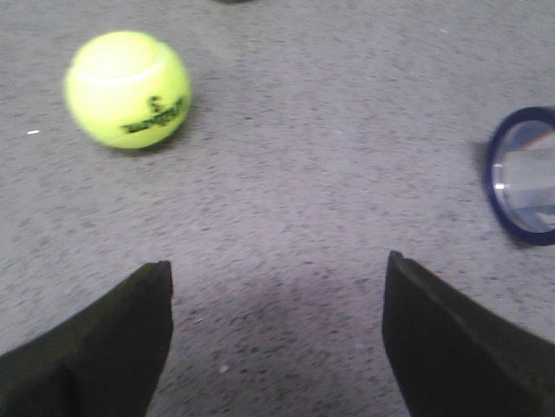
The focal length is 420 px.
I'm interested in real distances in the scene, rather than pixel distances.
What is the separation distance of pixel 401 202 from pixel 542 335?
0.107 meters

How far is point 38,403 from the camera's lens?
2.36 inches

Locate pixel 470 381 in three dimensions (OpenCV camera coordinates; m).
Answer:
(0.033, 0.033, 0.074)

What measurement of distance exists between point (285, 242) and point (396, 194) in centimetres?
8.2

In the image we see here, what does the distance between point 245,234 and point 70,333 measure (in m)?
0.183

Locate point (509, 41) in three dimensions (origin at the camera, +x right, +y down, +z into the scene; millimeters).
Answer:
(196, -125, 363)

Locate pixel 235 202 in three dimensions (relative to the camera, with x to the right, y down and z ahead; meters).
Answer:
(-0.027, 0.009, 0.268)

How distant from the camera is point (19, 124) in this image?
11.20 inches

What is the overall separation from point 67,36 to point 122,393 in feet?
1.043

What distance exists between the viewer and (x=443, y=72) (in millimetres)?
339

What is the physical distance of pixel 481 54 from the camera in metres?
0.353

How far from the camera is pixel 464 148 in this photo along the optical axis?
0.992 ft

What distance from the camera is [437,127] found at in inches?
12.23

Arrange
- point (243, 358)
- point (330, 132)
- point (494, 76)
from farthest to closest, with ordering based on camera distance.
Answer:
point (494, 76), point (330, 132), point (243, 358)

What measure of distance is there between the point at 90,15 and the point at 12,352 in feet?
1.093

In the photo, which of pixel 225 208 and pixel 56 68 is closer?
pixel 225 208

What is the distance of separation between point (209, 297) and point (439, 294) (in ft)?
0.557

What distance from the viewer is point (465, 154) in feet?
0.985

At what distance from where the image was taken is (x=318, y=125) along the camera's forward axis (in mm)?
303

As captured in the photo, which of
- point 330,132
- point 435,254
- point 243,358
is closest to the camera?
point 243,358

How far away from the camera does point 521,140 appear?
0.863 feet

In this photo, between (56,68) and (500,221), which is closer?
(500,221)
